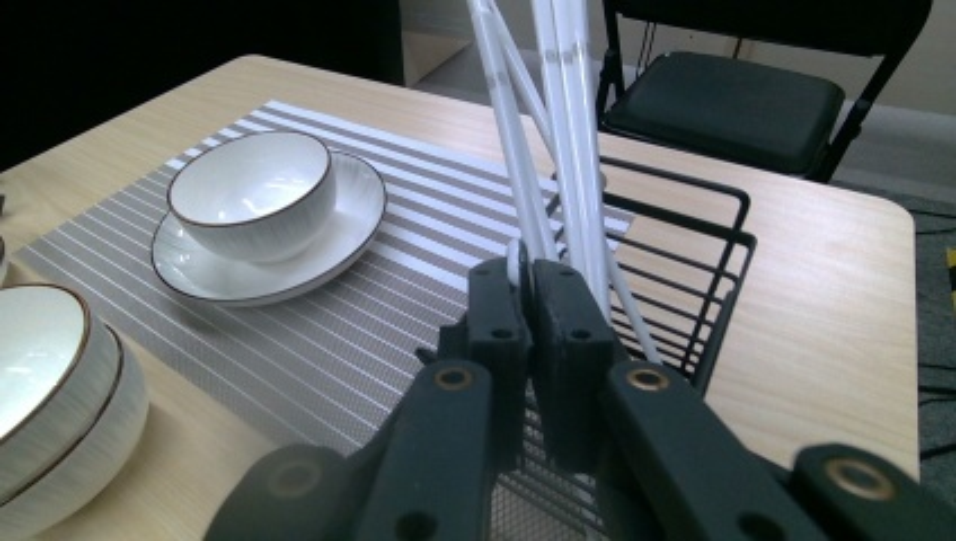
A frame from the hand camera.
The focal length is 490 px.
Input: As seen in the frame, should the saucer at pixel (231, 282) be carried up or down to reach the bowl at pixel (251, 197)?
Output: up
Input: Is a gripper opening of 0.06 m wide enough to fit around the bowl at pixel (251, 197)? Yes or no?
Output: no
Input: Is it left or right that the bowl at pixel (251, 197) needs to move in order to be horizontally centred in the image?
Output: right
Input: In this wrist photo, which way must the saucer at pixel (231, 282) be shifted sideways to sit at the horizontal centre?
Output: right
